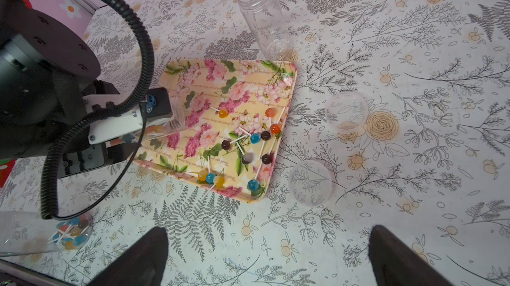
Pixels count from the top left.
(1) Is the gripper's left side, from the camera's view, the side facing the lid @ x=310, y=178?
Solution: No
(2) Shifting the gripper to the camera's right: is that moving closer to the lid?
Solution: Yes
